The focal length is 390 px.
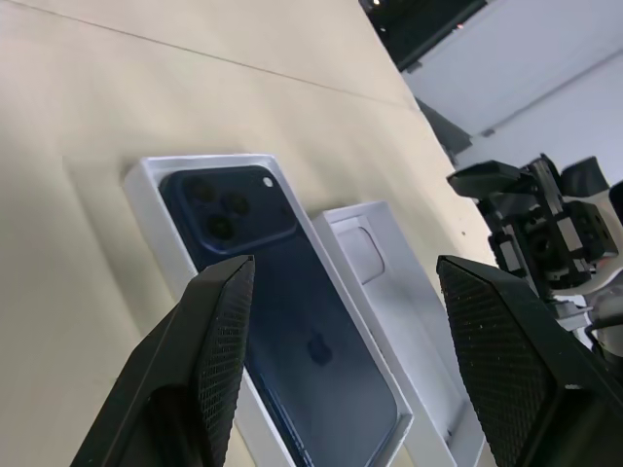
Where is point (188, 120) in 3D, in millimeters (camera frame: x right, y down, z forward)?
(-76, -71, 235)

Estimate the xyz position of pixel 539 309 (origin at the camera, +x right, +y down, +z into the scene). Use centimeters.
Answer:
(4.1, 1.4, 6.9)

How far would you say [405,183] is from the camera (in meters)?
0.46

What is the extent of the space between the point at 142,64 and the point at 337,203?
0.566 feet

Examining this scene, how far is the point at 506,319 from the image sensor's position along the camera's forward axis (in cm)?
6.9

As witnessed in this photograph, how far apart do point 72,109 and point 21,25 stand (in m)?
0.05

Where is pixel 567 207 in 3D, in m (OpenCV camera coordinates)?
(0.150, -0.016, 0.222)

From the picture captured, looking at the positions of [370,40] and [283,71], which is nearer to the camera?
[283,71]

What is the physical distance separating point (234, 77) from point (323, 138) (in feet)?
0.33

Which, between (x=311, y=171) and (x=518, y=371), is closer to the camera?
(x=518, y=371)

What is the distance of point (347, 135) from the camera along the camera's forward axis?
0.40 meters

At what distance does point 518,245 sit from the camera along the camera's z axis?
236 millimetres

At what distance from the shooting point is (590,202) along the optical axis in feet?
0.73

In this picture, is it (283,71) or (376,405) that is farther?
(283,71)

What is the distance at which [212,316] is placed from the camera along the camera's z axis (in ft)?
0.23

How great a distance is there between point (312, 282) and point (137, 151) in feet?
0.37

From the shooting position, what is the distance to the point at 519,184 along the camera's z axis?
230 mm

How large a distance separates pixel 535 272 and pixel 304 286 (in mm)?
145

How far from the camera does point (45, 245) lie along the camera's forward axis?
0.14 m

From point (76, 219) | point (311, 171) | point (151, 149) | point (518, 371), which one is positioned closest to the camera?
point (518, 371)

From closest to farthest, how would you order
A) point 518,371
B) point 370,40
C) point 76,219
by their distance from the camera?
point 518,371
point 76,219
point 370,40

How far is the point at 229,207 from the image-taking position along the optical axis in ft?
0.61

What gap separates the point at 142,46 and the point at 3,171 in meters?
0.13
